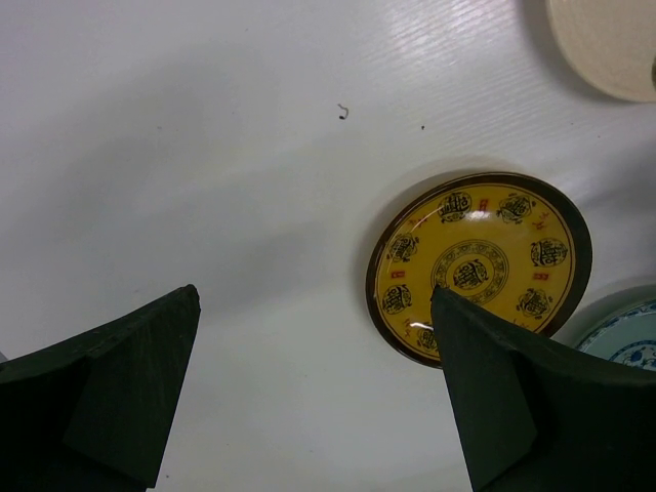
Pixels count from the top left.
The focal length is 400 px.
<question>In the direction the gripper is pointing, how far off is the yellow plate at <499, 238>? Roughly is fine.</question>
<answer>0.10 meters</answer>
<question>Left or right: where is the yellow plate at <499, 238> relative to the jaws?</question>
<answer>right</answer>
